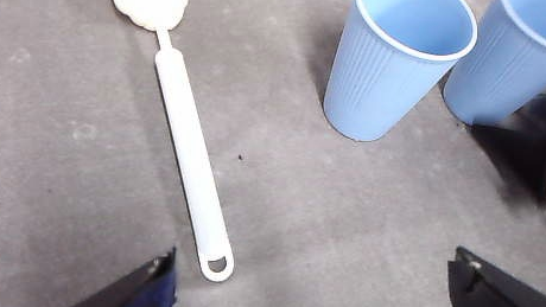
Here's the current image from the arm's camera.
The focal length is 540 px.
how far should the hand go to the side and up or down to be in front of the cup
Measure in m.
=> 0.142 m to the right and 0.015 m up, roughly.
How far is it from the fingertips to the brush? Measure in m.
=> approx 0.235 m
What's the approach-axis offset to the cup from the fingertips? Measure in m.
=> Estimated 0.258 m.
